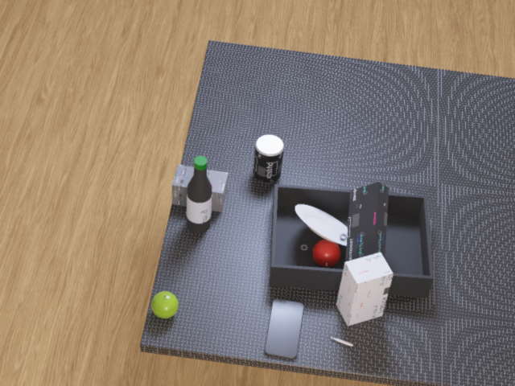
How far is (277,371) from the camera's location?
11.218 ft

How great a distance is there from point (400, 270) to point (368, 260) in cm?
21.8

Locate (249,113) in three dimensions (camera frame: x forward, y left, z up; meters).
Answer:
(2.914, 0.021, 0.217)

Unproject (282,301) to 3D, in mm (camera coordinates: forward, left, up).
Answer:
(2489, -59, -255)

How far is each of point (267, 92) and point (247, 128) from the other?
154 mm

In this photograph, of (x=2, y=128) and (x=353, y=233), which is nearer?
(x=353, y=233)

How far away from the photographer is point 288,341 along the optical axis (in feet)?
7.927

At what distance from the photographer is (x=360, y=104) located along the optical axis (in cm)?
296.8

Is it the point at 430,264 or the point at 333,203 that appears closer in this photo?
the point at 430,264

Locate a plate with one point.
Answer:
(322, 223)

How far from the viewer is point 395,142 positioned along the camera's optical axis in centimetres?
287.6

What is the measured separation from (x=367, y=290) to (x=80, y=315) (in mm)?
1419

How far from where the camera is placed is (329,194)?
2.652 m

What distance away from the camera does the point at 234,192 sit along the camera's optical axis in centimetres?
271.8

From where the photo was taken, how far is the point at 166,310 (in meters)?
2.408

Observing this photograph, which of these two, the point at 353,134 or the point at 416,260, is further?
the point at 353,134

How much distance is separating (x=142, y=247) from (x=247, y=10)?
1.387 m

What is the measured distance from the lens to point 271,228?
2.640 m
